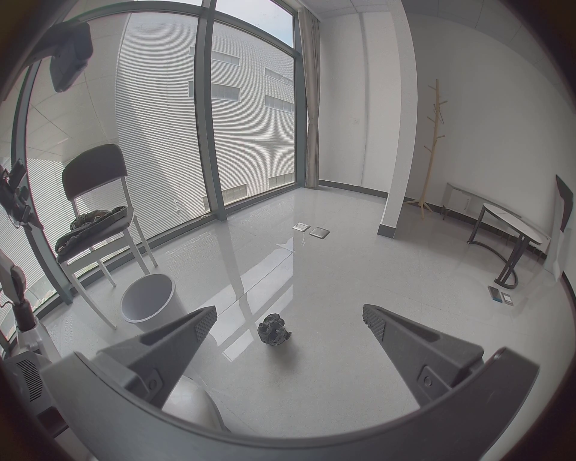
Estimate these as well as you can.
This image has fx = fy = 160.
(1) Is the separation between the point at column 372, row 168 and the camera under 1 m? Answer yes or no.
Solution: no
(2) How far away does the point at column 413, row 247 sit from the point where this was shot? Measure in m.
Solution: 1.00 m
(3) So is the point at column 242, row 329 further from the camera than 1 m, would you say? Answer yes or no.
Solution: no
(4) Please tell me the depth of the point at column 302, row 118 as seen from the camera. Measure in m.
Solution: 1.95 m
(5) How far into the scene is the point at column 376, row 198, counting from the camera? Measure in m.
Solution: 2.01 m
